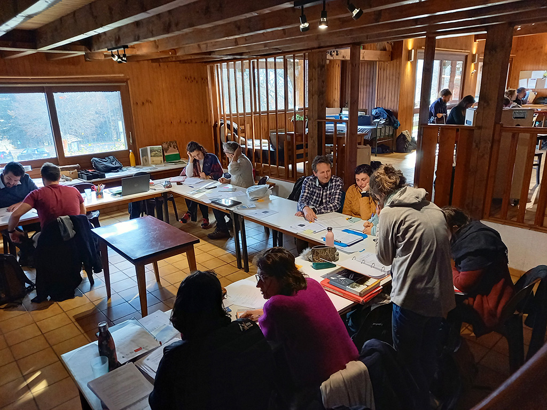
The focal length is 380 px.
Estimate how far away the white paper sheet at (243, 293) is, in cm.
244.9
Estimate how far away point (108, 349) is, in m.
1.864
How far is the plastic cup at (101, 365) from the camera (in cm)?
184.6
